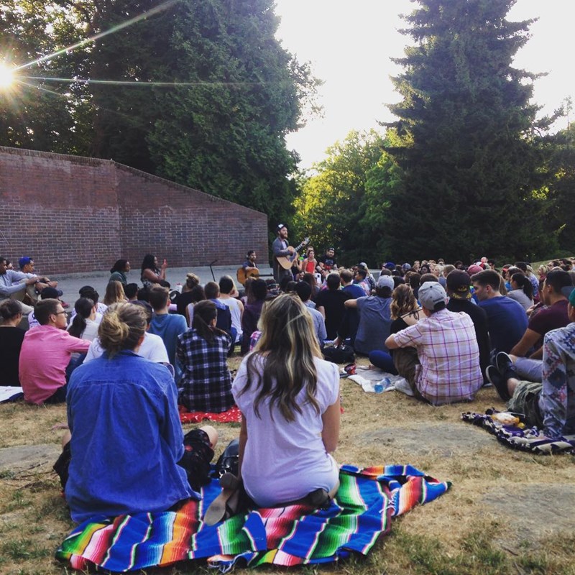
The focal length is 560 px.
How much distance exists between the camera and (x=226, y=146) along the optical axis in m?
21.9

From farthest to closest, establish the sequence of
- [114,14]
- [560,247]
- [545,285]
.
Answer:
[560,247]
[114,14]
[545,285]

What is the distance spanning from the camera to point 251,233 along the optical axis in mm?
20188

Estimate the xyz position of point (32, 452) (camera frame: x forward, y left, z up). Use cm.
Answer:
(479, 220, -142)

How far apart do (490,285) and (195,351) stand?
3.54 m

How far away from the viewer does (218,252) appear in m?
19.8

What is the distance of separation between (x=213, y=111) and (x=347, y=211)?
20.7 metres

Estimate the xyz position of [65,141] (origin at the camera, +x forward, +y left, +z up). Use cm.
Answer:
(2480, 990, 653)

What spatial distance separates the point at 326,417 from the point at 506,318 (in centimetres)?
409

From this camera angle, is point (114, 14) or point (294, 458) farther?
point (114, 14)

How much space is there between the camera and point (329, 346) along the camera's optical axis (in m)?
8.49

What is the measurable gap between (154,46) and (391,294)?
18728mm

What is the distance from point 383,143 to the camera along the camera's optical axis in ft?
124

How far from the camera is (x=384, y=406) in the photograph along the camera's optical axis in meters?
6.00

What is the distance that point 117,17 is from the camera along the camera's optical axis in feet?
73.1

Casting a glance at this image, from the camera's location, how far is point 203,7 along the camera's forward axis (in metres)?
21.7

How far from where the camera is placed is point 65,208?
16.7 m

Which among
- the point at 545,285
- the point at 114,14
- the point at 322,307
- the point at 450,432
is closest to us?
the point at 450,432

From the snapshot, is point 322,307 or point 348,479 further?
point 322,307

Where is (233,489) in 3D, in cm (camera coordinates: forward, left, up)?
(313, 31, -114)

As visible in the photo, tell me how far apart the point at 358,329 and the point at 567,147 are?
30384 millimetres

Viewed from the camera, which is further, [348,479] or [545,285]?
[545,285]

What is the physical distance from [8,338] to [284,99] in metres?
18.5
